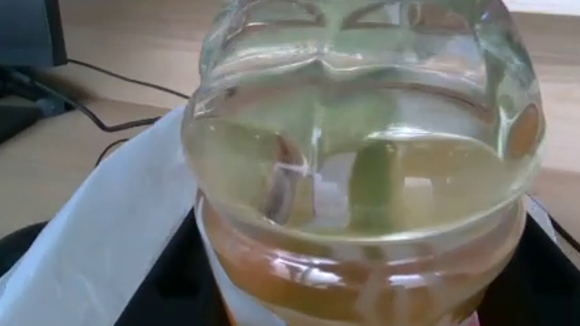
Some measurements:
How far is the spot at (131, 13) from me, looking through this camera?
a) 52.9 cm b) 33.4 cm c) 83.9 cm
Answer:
a) 52.9 cm
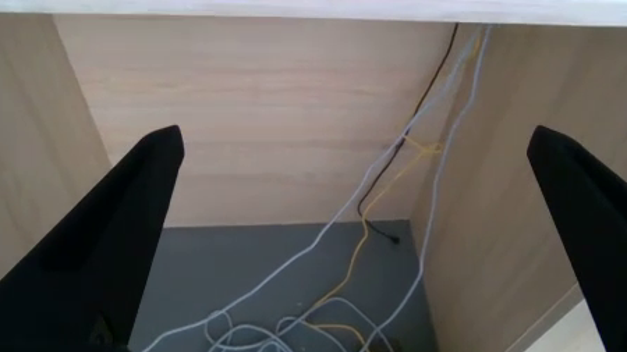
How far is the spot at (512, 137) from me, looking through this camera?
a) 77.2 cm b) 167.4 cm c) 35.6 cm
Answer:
a) 77.2 cm
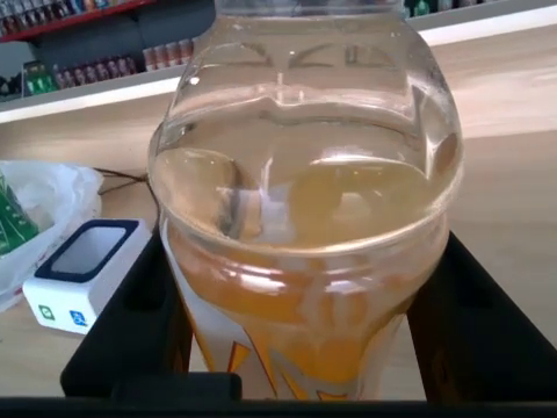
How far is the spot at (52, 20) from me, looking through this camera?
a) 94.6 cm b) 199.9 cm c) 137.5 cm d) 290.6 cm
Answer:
b) 199.9 cm
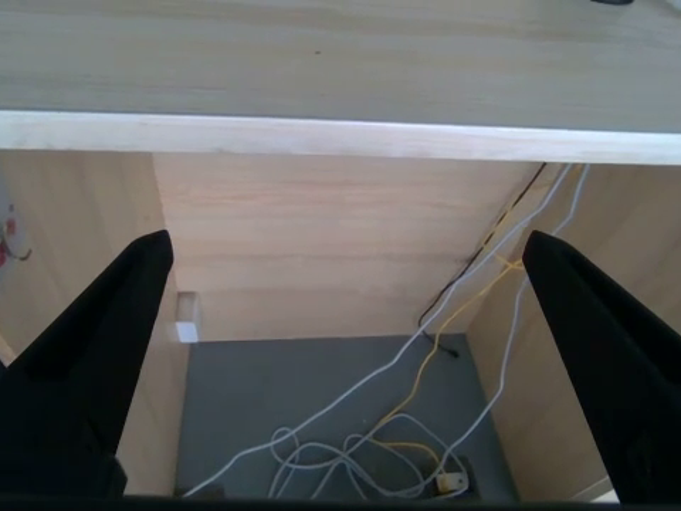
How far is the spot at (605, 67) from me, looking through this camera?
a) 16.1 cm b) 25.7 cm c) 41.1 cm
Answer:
b) 25.7 cm
